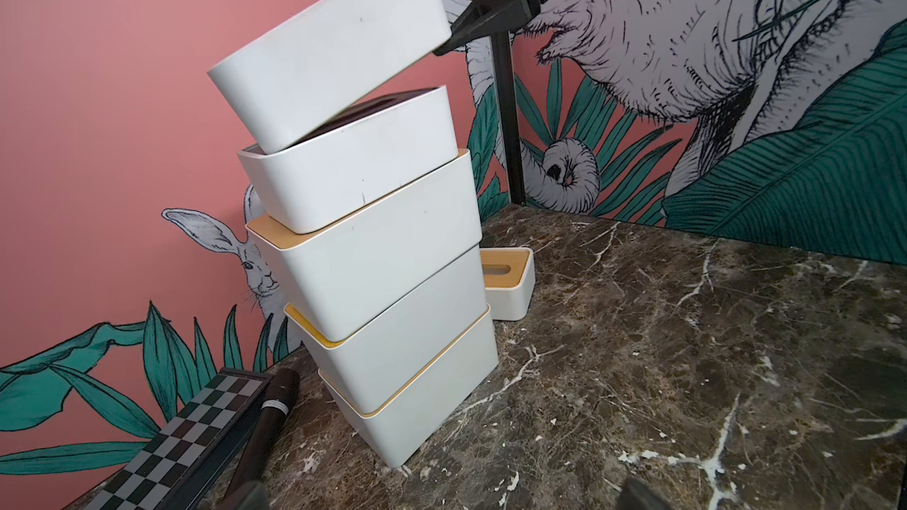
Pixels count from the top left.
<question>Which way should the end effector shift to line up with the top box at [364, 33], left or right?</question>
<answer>Should be left.</answer>
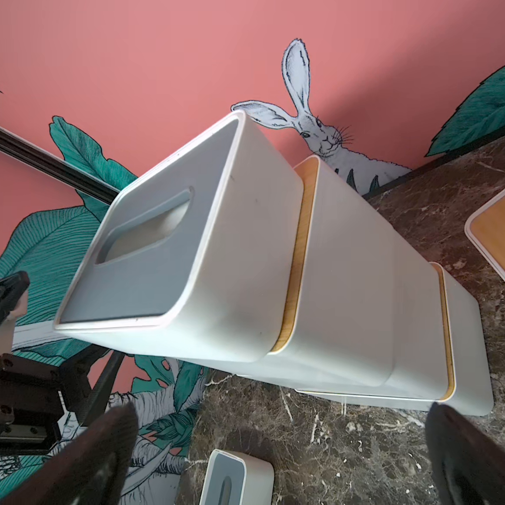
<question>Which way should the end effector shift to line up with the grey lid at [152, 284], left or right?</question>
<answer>Should be left.</answer>
